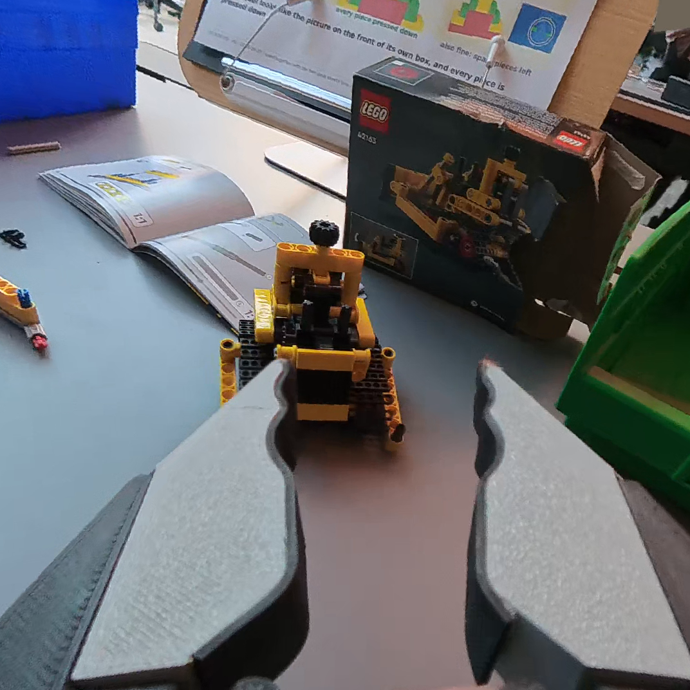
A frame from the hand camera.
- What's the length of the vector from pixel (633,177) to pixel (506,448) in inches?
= 9.5
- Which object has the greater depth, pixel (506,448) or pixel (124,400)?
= pixel (124,400)
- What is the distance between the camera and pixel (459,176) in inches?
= 12.4
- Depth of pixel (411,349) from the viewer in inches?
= 12.5
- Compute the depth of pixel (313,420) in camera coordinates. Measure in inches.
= 10.0
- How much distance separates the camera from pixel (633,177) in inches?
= 10.9
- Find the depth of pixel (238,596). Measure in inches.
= 2.7
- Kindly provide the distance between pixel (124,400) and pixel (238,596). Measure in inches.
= 7.8
